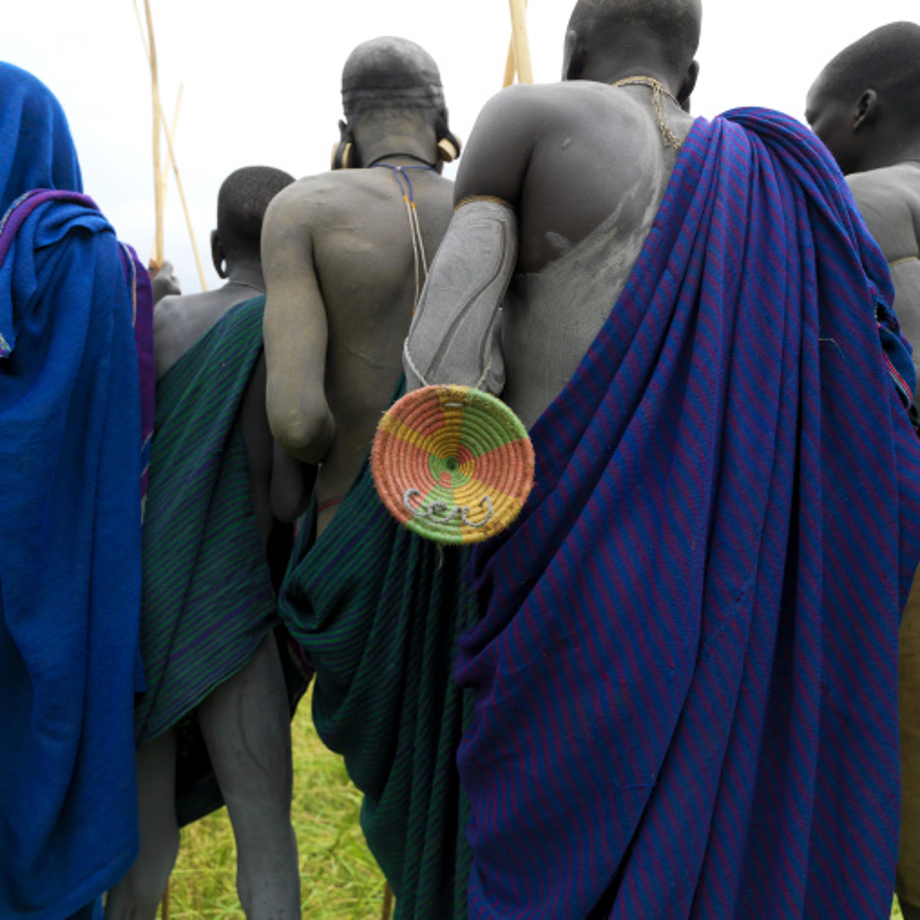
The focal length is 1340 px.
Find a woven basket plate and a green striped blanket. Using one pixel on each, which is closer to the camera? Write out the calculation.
Woven basket plate: pixel (453, 464), depth ≈ 176.8 cm
Green striped blanket: pixel (201, 547), depth ≈ 237.0 cm
Comparison: 176.8 < 237.0
Closer: woven basket plate
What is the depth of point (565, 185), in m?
1.88
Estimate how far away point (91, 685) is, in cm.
222.5
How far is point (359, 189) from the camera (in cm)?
228.0
